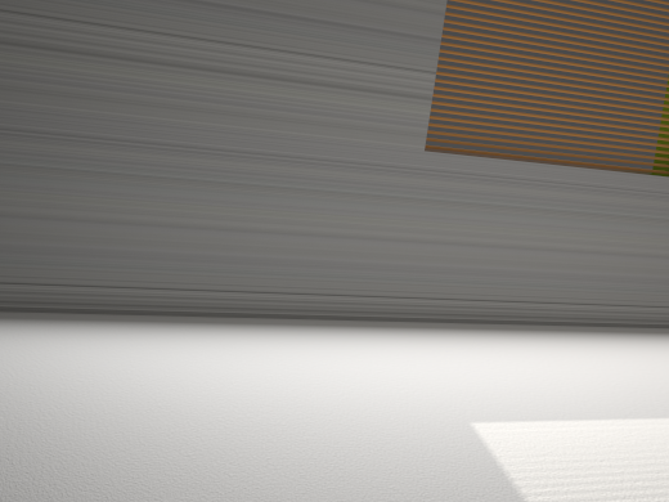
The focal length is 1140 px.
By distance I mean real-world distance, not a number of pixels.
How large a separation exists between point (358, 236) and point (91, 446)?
1.69 metres

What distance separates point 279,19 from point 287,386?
131 cm

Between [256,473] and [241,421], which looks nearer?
[256,473]

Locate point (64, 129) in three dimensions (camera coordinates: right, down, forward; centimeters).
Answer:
(-87, -40, 376)

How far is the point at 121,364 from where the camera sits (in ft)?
11.2

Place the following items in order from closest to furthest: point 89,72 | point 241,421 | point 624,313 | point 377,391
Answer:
point 241,421
point 377,391
point 89,72
point 624,313

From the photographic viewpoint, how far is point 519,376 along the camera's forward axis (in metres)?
3.85

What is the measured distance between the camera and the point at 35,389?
3.12 metres

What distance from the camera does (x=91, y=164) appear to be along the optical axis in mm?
3816

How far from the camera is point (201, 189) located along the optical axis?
13.0 feet

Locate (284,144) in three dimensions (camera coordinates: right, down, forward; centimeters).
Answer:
(-17, -38, 406)

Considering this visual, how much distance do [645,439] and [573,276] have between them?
1392 millimetres

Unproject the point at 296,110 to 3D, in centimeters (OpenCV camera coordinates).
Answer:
(-13, -50, 404)

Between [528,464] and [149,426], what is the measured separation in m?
0.98

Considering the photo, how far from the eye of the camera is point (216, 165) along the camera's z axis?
3980 mm

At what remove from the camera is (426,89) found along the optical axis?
4.22 metres

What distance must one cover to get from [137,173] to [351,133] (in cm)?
79

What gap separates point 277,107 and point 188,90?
323mm

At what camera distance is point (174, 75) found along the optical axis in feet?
12.6

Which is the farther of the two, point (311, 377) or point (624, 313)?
point (624, 313)

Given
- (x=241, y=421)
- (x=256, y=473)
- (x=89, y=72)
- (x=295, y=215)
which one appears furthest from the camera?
(x=295, y=215)

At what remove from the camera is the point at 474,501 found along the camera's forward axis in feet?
8.96
